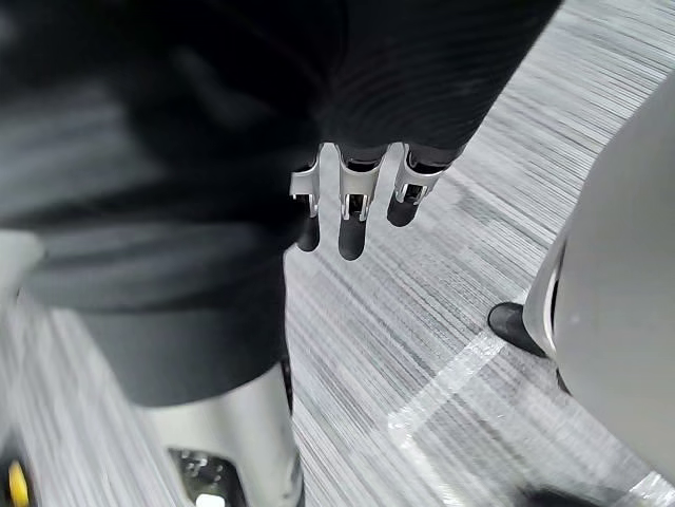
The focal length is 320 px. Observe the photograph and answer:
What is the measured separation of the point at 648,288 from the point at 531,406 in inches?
17.11

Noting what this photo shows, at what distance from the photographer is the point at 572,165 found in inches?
20.57

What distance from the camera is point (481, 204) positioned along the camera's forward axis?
0.569 m

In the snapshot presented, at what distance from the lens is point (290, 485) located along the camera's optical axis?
80mm

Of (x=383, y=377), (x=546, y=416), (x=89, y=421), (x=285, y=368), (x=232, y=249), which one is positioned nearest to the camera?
(x=232, y=249)

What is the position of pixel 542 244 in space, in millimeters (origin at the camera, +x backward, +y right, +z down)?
(-517, 348, -35)

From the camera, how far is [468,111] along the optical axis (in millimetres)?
80

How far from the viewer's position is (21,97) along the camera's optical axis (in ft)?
0.115

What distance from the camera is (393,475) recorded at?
21.97 inches

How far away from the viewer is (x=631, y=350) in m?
0.153

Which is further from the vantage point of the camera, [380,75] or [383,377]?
[383,377]

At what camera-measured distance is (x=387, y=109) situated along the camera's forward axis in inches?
2.98

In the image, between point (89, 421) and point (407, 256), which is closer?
point (407, 256)

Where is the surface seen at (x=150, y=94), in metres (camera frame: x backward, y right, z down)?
(-0.041, -0.023, -0.022)

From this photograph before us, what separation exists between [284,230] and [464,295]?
0.553m

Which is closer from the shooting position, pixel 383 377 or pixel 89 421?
pixel 383 377

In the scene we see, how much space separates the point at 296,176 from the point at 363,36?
2.65 inches

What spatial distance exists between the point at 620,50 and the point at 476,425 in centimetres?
67.5

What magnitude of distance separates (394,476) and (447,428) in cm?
13.1

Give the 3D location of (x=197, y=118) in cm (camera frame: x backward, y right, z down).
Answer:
(-4.4, -1.8, -2.0)

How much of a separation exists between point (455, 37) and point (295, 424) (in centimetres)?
72.1

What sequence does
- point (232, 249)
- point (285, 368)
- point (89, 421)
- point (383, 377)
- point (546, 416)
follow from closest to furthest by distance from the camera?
point (232, 249), point (285, 368), point (546, 416), point (383, 377), point (89, 421)

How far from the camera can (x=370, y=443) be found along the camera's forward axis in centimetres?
58.4
